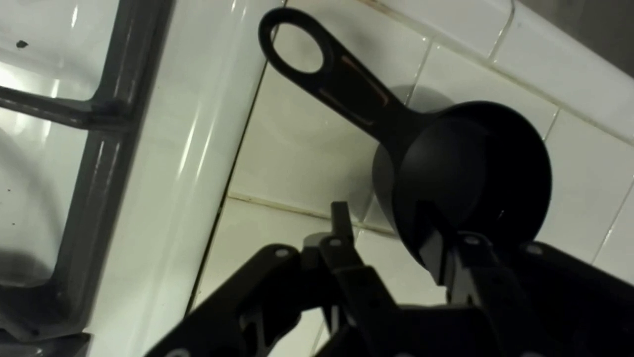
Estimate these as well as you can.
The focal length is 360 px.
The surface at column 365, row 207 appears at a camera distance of 0.216 meters.
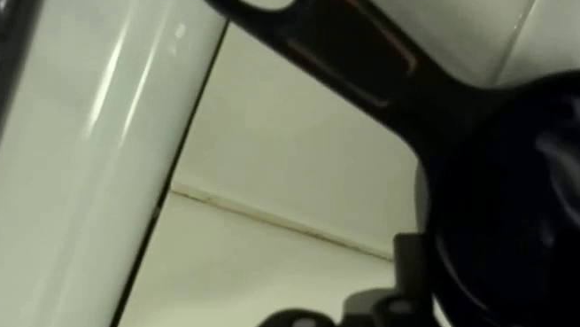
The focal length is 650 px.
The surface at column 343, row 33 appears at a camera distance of 0.152 meters.
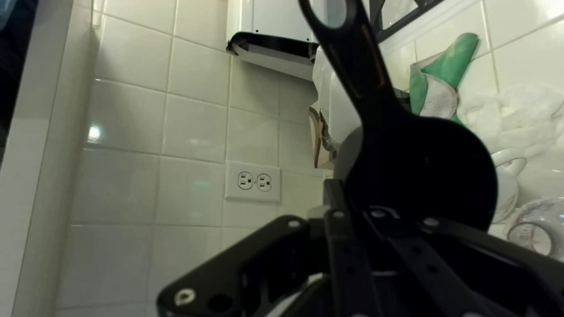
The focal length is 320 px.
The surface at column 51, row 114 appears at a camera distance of 0.220 meters.
